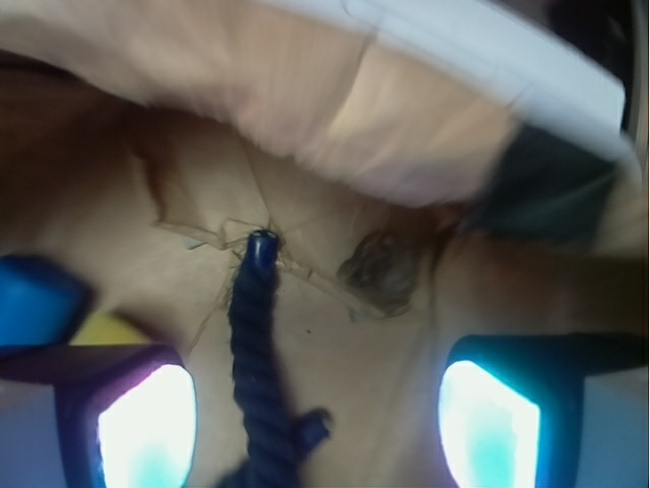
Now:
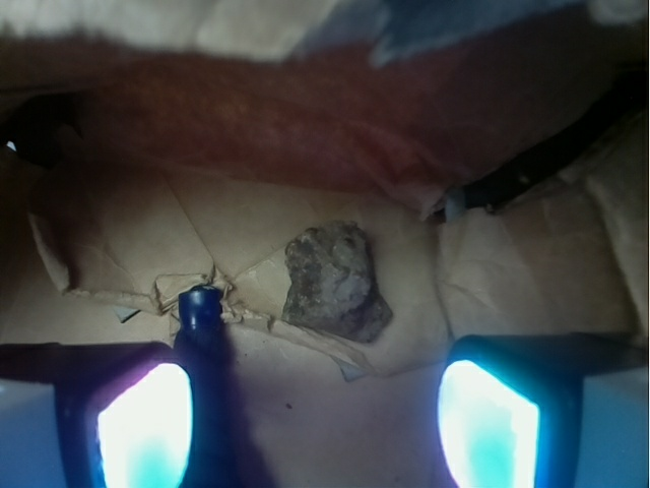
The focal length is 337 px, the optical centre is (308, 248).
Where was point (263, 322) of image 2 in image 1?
[305, 273]
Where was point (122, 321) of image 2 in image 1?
[189, 249]
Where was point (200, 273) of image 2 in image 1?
[259, 224]
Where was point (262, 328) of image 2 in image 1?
[301, 276]
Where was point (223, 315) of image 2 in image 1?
[277, 263]
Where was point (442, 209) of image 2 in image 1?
[451, 221]
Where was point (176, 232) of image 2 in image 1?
[242, 185]
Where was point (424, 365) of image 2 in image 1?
[406, 322]
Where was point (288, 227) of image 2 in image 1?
[333, 202]
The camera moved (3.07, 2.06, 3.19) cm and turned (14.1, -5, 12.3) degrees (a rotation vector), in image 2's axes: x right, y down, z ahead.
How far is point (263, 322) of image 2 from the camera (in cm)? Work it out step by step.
Same point in image 1: (305, 273)
Lens distortion: small
Without the rotation = (305, 273) rotated by (-14.1, 5, -12.3) degrees = (350, 356)
Shift in x = 350 - 263 = 87 px
Pixels from centre = 350 - 308 = 42 px
Depth = (focal length · move right - pixels from centre · move ahead) / shift = (337 · 3.07 - 42 · 3.19) / 87 = (1034.59 - 133.98) / 87 = 900.61 / 87 = 10.4 cm
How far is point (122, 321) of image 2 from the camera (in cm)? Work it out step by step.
Same point in image 1: (189, 249)
Lens distortion: small
Without the rotation = (189, 249) rotated by (-14.1, 5, -12.3) degrees = (229, 355)
Shift in x = 229 - 122 = 107 px
Pixels from centre = 229 - 308 = -79 px
Depth = (focal length · move right - pixels from centre · move ahead) / shift = (337 · 3.07 - (-79) · 3.19) / 107 = (1034.59 - (-252.01)) / 107 = 1286.6 / 107 = 12.0 cm
